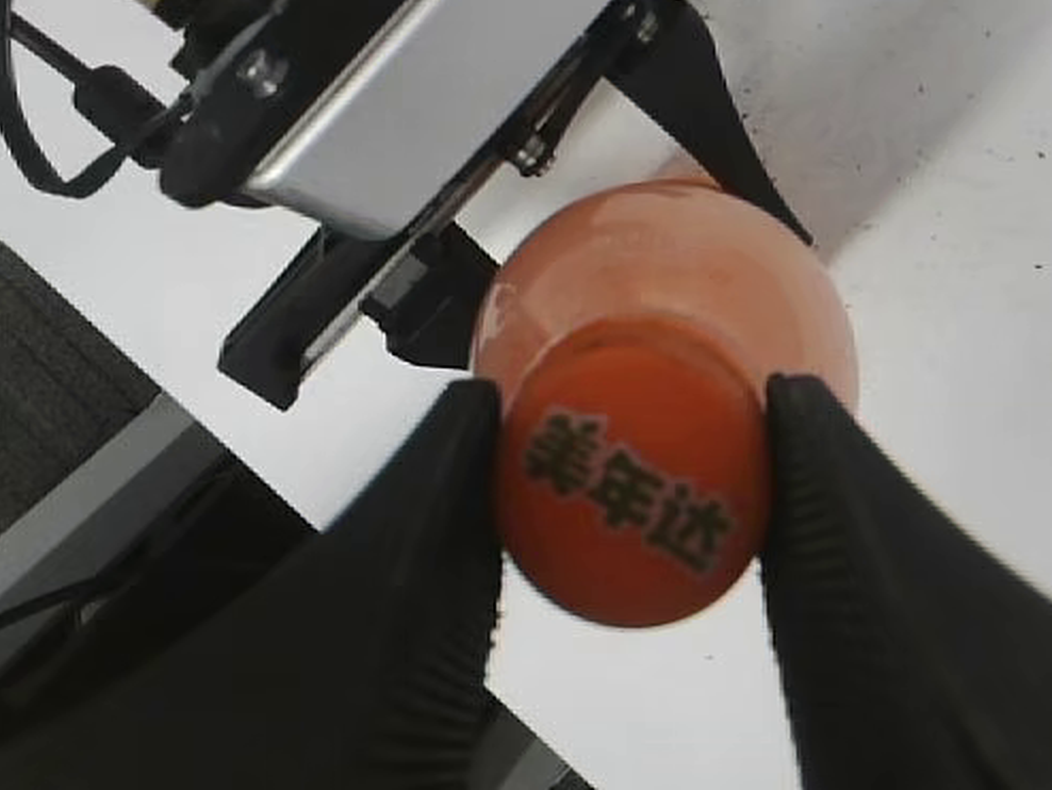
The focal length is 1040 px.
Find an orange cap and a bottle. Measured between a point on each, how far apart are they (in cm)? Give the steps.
Orange cap: at (633, 450), depth ≈ 10.2 cm
Bottle: at (633, 333), depth ≈ 10.7 cm
Gap in the image plane ≈ 1.1 cm
Depth gap = 10.7 - 10.2 = 0.5 cm
Straight-line distance = sqrt(gap in the image plane^2 + depth gap^2) = sqrt(1.1^2 + 0.5^2) = 1.2 cm
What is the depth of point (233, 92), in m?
0.15
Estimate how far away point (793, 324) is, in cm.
14.6
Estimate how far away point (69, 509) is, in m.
0.77
